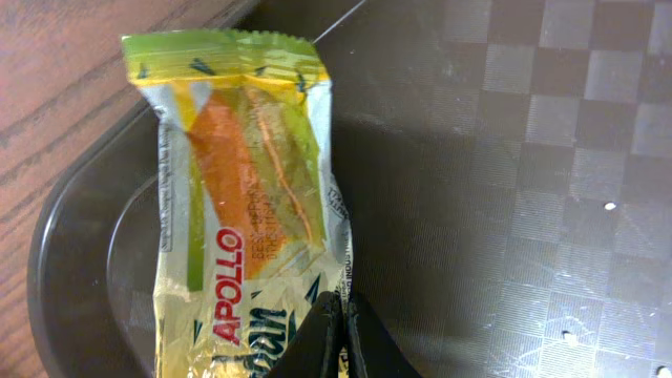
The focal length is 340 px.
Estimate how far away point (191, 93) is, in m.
0.09
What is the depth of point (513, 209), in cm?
9.1
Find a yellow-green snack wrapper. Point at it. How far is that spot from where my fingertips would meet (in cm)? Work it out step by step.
Where the fingertips would meet: pixel (335, 310), depth ~ 9.5 cm
Yellow-green snack wrapper: pixel (234, 85), depth ~ 8.5 cm
Ahead = object depth - fingertip depth = 8.5 - 9.5 = -1.0 cm
Right of the fingertips ~ -2.5 cm
Down from the fingertips ~ -6.0 cm
Straight-line distance = sqrt(ahead**2 + right**2 + down**2) = sqrt((-1.0)**2 + (-2.5)**2 + (-6.0)**2) = 6.6 cm
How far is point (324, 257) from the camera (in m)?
0.09
